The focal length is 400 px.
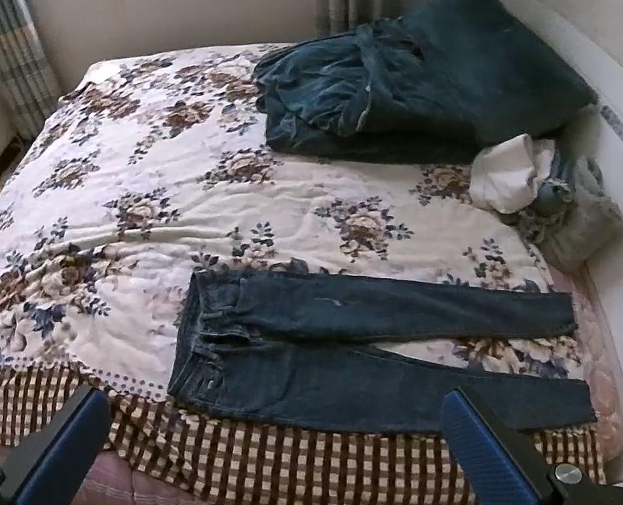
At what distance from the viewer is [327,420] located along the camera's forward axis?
71.8 centimetres

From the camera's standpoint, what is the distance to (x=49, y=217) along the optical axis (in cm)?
105.6

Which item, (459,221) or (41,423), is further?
(459,221)

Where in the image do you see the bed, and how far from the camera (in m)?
(140, 218), 1.046 m

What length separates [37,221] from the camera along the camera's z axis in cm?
104.9

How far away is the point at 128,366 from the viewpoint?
776mm

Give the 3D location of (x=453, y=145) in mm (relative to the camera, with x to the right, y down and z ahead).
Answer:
(447, -336, 1184)

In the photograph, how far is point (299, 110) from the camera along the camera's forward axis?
1.25m

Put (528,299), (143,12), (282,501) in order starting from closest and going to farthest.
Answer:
(282,501) < (528,299) < (143,12)

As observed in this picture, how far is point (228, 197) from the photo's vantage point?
1.09 meters

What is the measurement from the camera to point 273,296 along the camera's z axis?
2.919 feet

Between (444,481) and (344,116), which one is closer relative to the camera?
(444,481)

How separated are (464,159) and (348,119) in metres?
0.40

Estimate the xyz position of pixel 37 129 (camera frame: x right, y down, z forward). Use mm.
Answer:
(-1776, -839, 2121)

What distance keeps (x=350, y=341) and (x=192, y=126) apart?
0.93m

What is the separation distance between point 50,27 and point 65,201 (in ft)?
5.10

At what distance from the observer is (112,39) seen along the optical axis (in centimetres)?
187.5

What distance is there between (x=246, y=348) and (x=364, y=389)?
0.26 metres
